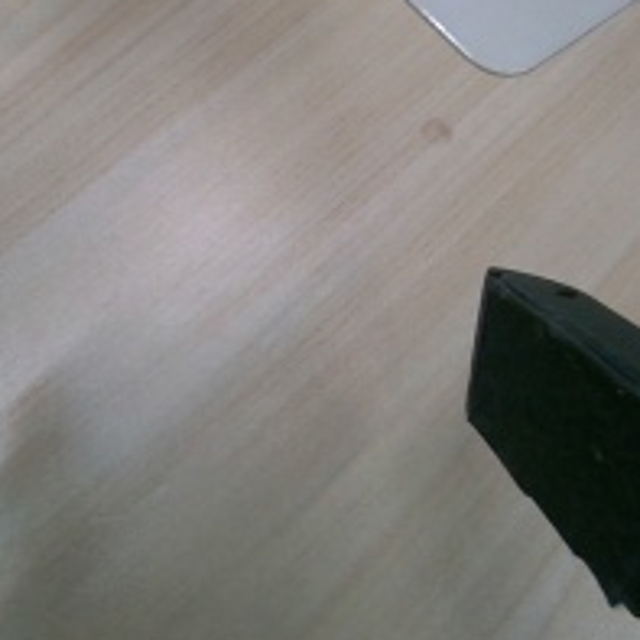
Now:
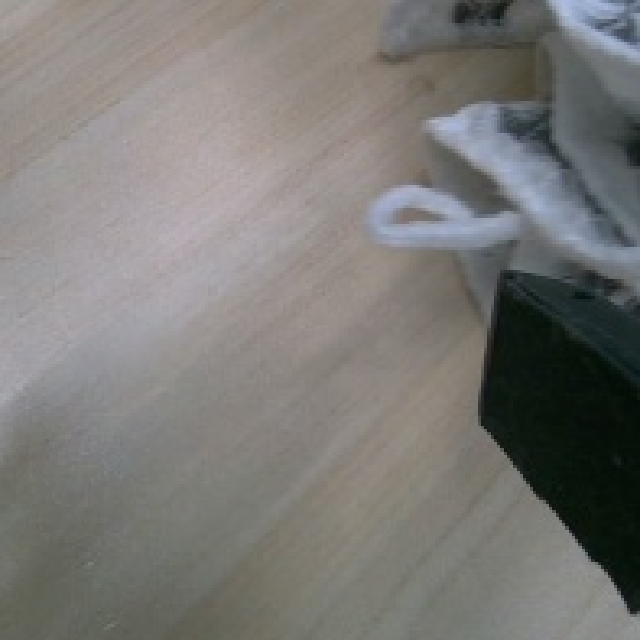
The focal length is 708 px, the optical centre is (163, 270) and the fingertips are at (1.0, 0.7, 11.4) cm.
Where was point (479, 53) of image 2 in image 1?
[496, 90]
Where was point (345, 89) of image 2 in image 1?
[353, 140]
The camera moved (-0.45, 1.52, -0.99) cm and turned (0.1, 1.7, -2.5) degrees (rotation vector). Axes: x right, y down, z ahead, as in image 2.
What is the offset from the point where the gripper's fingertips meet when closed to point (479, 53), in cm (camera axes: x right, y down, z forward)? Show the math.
Same point in image 1: (496, 90)
Lens distortion: small
Corrected for the turn = (496, 90) rotated by (-0.1, -1.7, 2.5) degrees = (478, 108)
Shift in y = 108 − 53 = 55 px
Pixels from centre = 108 − 270 = -162 px
Depth = (focal length × move down − pixels from centre × move ahead) ÷ shift = (708 × 1.52 − (-162) × (-0.99)) ÷ 55 = (1076.16 − 160.38) ÷ 55 = 915.78 ÷ 55 = 16.7 cm
Right of the camera = (x − centre x) × depth ÷ focal length = (479 − 163) × 16.7 ÷ 708 = 7.5 cm
Down from the camera = (y − centre y) × depth ÷ focal length = (53 − 270) × 16.7 ÷ 708 = -5.1 cm
Offset = (right, down, depth) − fingertips = (7.5, -5.1, 16.7) − (1.0, 0.7, 11.4) = (6.5, -5.8, 5.3) cm
Would closing now pinch that exact spot? no
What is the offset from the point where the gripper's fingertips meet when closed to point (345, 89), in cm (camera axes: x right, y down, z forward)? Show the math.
Same point in image 1: (353, 140)
Lens distortion: small
Corrected for the turn = (353, 140) rotated by (-0.1, -1.7, 2.5) degrees = (336, 150)
Shift in y = 150 − 89 = 61 px
Pixels from centre = 150 − 270 = -120 px
Depth = (focal length × move down − pixels from centre × move ahead) ÷ shift = (708 × 1.52 − (-120) × (-0.99)) ÷ 61 = (1076.16 − 118.8) ÷ 61 = 957.36 ÷ 61 = 15.7 cm
Right of the camera = (x − centre x) × depth ÷ focal length = (345 − 163) × 15.7 ÷ 708 = 4.0 cm
Down from the camera = (y − centre y) × depth ÷ focal length = (89 − 270) × 15.7 ÷ 708 = -4.0 cm
Offset = (right, down, depth) − fingertips = (4.0, -4.0, 15.7) − (1.0, 0.7, 11.4) = (3.0, -4.7, 4.3) cm
Would closing now pinch that exact spot? no
